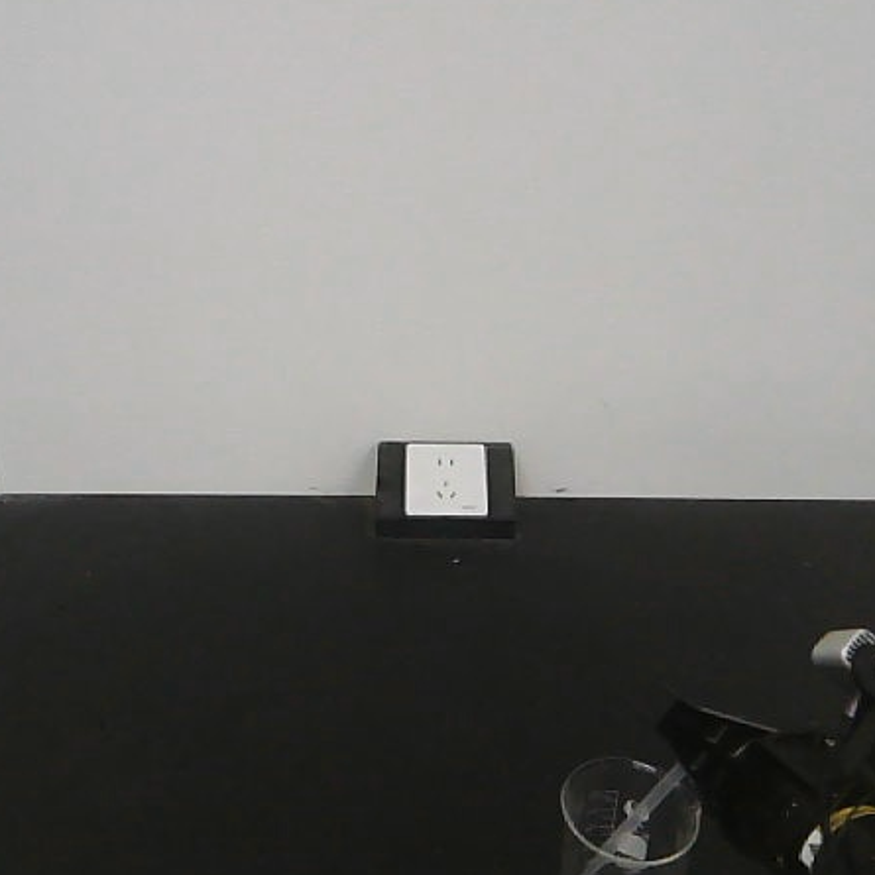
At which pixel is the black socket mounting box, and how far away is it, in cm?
(502, 522), 99.2 cm
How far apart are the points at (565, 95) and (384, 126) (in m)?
0.172
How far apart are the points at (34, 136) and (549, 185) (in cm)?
49.8
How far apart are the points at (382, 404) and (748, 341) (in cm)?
38.9
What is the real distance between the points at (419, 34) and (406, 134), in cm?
8.9
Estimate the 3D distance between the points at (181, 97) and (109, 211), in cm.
13.5
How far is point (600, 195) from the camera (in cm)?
93.8
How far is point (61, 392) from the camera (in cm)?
103.5
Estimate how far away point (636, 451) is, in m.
1.051
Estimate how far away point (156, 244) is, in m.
0.966
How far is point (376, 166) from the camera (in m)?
0.931
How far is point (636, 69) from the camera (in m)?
0.898
